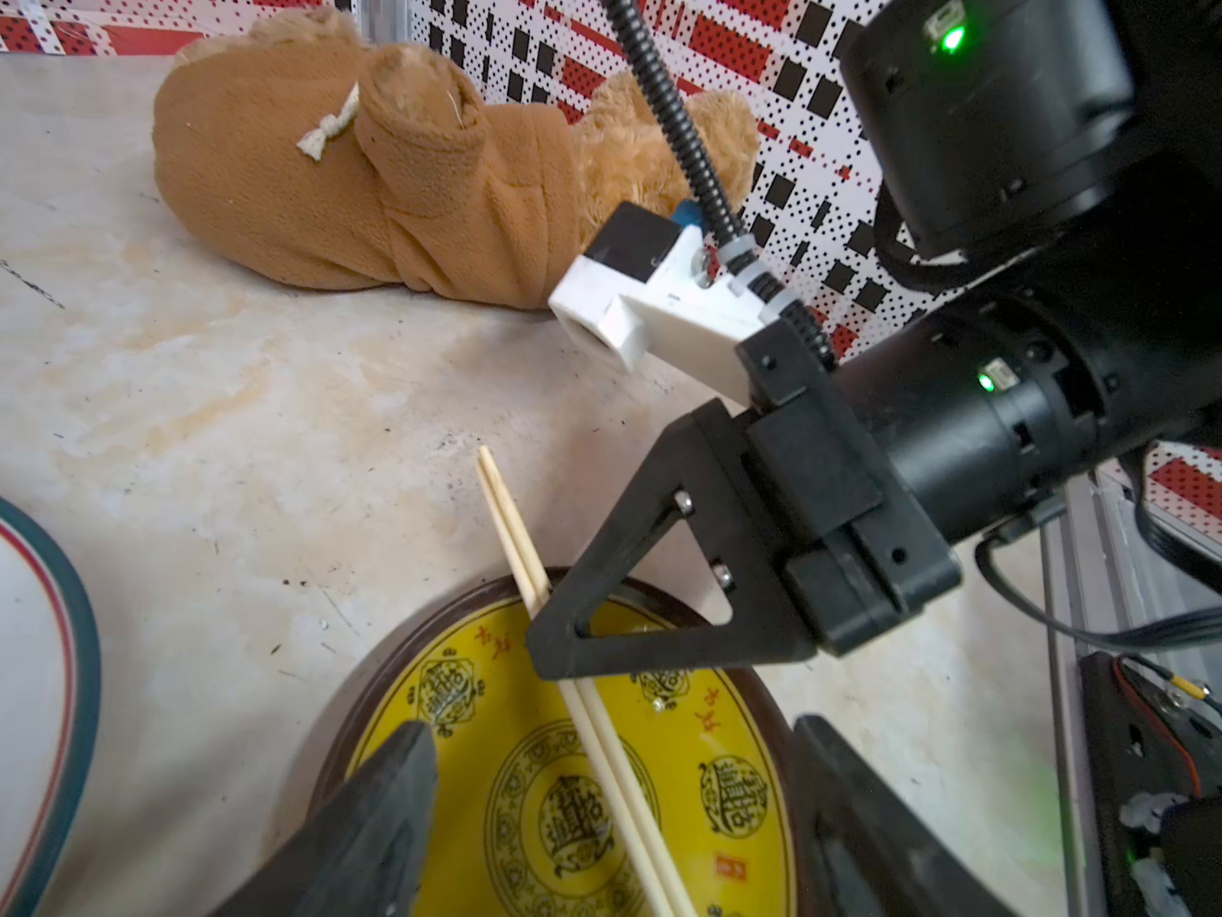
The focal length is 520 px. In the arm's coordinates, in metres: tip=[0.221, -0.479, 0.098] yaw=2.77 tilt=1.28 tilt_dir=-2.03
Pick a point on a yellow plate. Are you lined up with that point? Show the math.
Yellow plate: at (528, 854)
Where the gripper would land if it went straight down: (530, 844)
Offset right in the image ≈ -0.002 m
Offset up in the image ≈ -0.002 m
Image right, in the arm's axes = (cos(yaw), sin(yaw)) = (cos(2.77), sin(2.77)) = (-0.932, 0.363)
Image up, in the arm's axes = (-sin(yaw), cos(yaw)) = (-0.363, -0.932)
Move = offset right × image right + offset up × image up = -0.002 × (-0.932, 0.363) + (-0.002) × (-0.363, -0.932) = (0.003, 0.001) m
New position = tip + move = (0.221, -0.479) + (0.003, 0.001) = (0.224, -0.478) m
Length of the move = √(0.003² + 0.001²) = 0.003 m
Lined up (within 0.02 m)? 0.003 < 0.02, so yes
